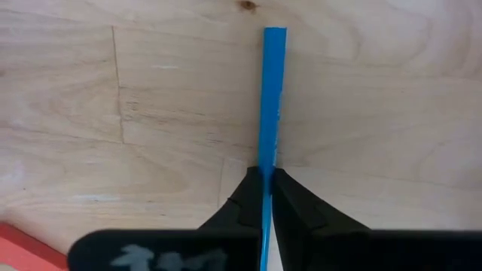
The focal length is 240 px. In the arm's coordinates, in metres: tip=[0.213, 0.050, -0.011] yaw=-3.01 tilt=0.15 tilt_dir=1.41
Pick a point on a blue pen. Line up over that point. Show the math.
Blue pen: pixel (270, 98)
Going straight down, the gripper lands at: (265, 176)
Error right in the picture ≈ 0.000 m
Error up in the picture ≈ 0.037 m
Picture right, in the arm's axes = (cos(yaw), sin(yaw)) = (cos(-3.01), sin(-3.01)) = (-0.991, -0.131)
Picture up, in the arm's axes = (-sin(yaw), cos(yaw)) = (0.131, -0.991)
Move = error right × picture right + error up × picture up = 0.000 × (-0.991, -0.131) + 0.037 × (0.131, -0.991) = (0.005, -0.037) m
New position = tip + move = (0.213, 0.050) + (0.005, -0.037) = (0.218, 0.013) m
Length of the move = √(0.005² + (-0.037)²) = 0.037 m
Lined up to begin with (within 0.02 m)? 0.037 ≥ 0.02, so no
